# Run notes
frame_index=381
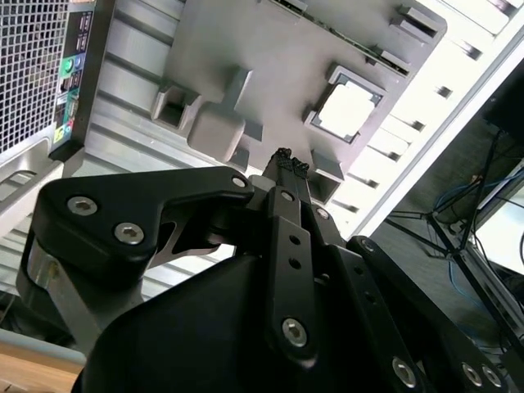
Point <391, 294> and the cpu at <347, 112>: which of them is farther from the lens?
the cpu at <347, 112>
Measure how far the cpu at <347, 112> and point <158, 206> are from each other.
26.6 cm
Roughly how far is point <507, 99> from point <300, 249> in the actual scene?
137.9 cm
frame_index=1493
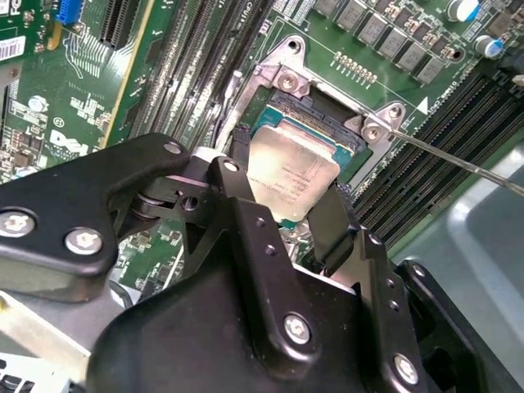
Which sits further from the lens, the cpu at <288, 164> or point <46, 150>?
point <46, 150>
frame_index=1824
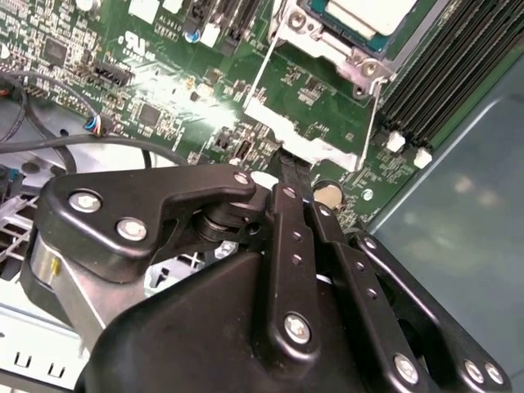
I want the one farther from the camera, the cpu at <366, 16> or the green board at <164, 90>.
the green board
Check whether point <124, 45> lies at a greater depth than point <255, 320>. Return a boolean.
true
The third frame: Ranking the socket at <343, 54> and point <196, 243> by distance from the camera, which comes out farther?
the socket at <343, 54>
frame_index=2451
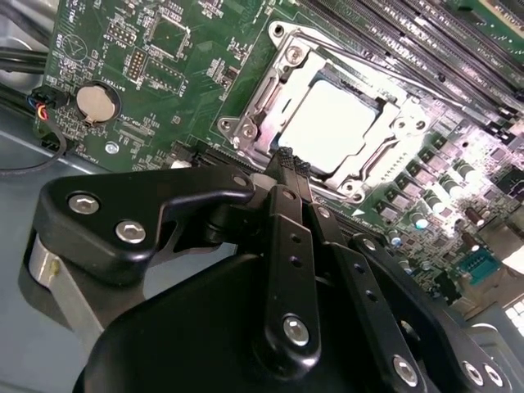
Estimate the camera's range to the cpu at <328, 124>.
17.3 cm
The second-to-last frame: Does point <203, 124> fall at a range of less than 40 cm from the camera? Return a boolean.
true
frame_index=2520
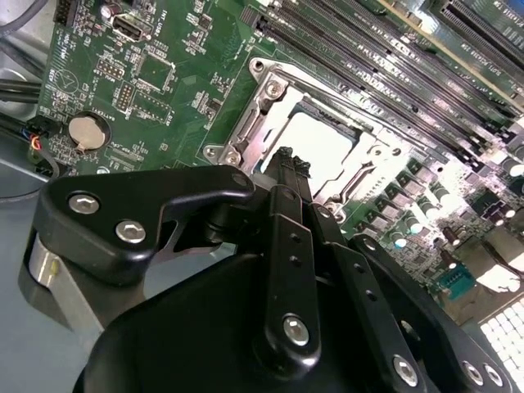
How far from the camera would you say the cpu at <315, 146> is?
18.1 cm
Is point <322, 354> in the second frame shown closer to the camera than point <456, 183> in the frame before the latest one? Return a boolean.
true
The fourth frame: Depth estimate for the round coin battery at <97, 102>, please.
17.1 cm
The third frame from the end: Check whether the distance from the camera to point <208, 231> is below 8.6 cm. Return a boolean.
false
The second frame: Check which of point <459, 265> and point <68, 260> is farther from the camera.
point <459, 265>
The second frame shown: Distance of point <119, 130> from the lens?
13.8 cm
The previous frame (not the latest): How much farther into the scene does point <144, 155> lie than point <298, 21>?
3.9 cm
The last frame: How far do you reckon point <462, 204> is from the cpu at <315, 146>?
11.1 cm
